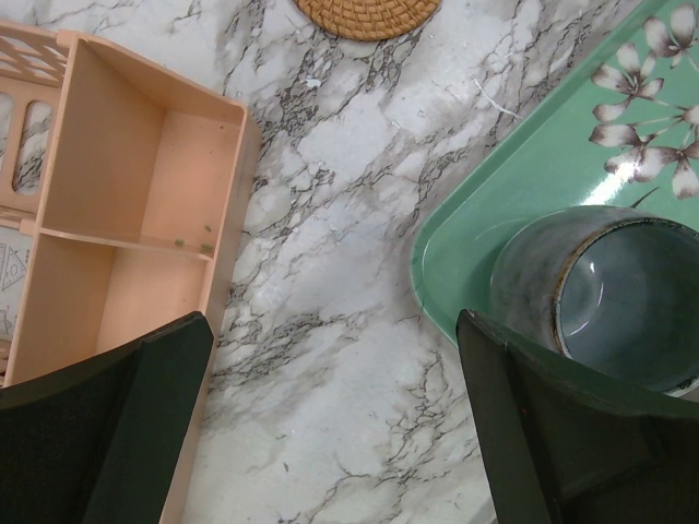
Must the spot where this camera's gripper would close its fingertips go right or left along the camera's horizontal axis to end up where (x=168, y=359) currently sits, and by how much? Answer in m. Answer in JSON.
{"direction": "left", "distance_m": 0.043}

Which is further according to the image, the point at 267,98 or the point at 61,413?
the point at 267,98

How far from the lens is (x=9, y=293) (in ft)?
0.82

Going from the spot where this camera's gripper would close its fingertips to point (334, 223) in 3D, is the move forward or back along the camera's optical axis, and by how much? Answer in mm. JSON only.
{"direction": "forward", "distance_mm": 118}

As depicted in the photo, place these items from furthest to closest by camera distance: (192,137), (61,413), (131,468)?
(192,137) > (131,468) > (61,413)

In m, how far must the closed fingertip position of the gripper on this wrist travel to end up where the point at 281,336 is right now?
0.13

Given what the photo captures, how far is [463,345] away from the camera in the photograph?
14.4cm

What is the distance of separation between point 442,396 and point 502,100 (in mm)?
190

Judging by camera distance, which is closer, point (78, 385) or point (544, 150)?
point (78, 385)

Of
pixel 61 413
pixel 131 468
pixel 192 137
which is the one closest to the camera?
pixel 61 413

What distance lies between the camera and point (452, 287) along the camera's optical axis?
10.43 inches

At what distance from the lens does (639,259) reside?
22.3 centimetres

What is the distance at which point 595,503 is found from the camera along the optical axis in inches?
2.74

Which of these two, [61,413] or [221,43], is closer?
[61,413]

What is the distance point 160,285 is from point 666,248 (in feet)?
0.86

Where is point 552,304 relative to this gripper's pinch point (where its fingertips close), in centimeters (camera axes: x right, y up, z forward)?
(9.1, 0.3, 3.1)

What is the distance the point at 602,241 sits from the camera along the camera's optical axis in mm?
238

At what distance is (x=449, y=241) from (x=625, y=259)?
9.6cm

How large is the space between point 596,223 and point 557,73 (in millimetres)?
133

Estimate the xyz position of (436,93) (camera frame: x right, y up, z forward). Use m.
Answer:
(0.051, 0.108, 0.265)

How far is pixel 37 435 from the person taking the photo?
0.07 metres

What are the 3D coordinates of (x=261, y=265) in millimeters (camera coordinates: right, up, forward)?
(-57, 1, 267)

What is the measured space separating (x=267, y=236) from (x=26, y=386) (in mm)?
189

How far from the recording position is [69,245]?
19.6 cm

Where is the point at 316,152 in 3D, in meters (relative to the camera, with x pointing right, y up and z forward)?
(-0.023, 0.072, 0.265)

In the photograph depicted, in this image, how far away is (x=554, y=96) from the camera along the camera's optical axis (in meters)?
0.26

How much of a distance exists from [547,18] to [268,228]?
8.60 inches
